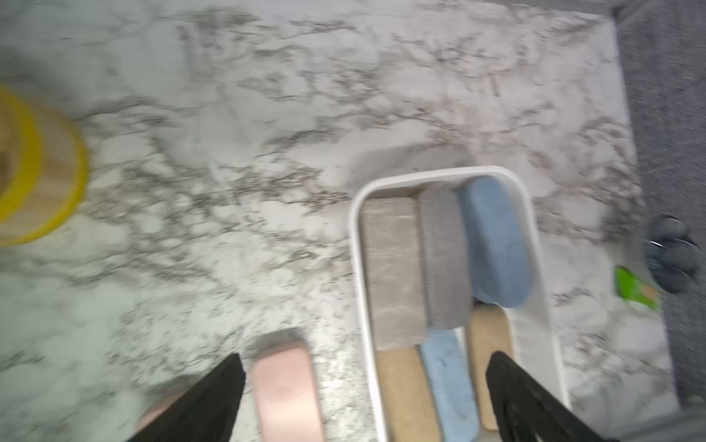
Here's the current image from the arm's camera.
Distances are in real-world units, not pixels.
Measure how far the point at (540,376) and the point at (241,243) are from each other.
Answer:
43.7 cm.
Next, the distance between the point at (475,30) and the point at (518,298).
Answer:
40.9 cm.
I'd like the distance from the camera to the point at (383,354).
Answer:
30.7 cm.
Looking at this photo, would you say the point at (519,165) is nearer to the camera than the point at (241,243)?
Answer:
No.
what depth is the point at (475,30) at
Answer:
41.6 cm.
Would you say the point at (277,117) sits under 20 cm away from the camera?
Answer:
No.
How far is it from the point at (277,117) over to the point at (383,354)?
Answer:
32.6 cm.
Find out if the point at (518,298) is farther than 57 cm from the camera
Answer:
No.
